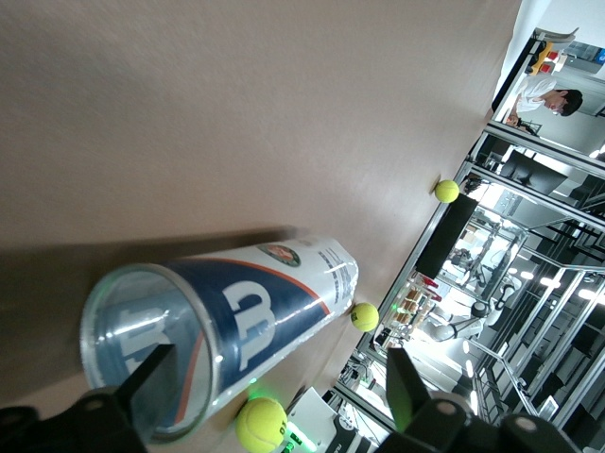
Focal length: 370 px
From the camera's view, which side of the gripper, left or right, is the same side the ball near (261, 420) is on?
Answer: Left
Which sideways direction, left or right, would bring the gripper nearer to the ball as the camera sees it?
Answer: Left
